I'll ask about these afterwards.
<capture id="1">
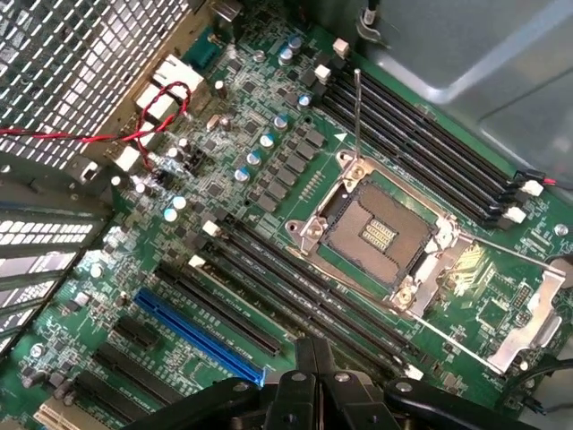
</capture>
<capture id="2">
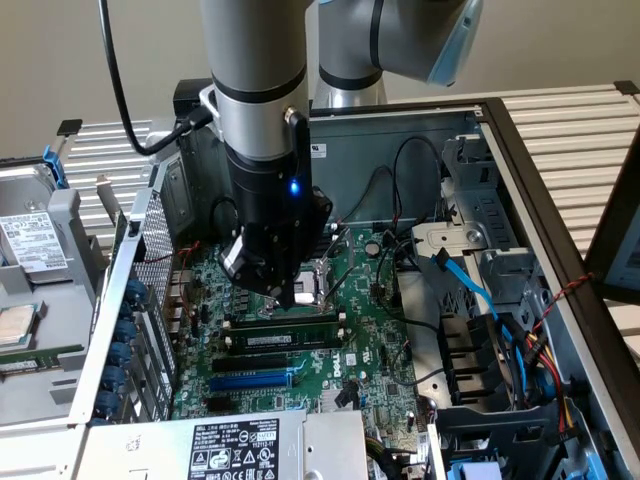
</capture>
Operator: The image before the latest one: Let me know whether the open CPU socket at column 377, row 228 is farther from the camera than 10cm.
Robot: Yes.
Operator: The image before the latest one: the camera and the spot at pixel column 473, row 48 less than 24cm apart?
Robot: Yes.
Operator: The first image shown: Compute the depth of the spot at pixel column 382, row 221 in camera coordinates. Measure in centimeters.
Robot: 22.6cm.
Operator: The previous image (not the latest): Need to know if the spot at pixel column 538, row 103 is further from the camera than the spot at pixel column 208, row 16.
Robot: No.
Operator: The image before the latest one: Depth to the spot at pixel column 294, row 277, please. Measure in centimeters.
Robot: 22.3cm.
